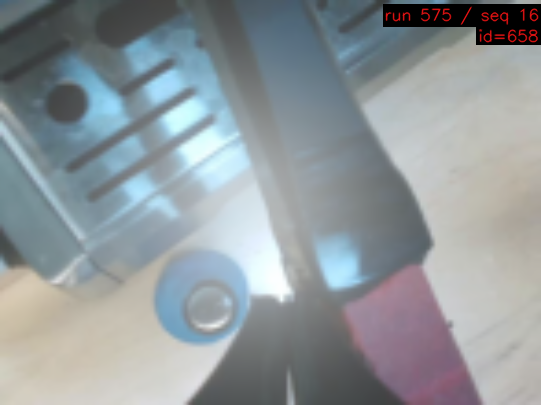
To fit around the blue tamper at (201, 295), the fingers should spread 5 cm.
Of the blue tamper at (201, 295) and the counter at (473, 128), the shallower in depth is the blue tamper.
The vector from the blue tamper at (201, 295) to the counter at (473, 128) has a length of 20 cm.
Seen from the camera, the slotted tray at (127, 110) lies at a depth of 23 cm.
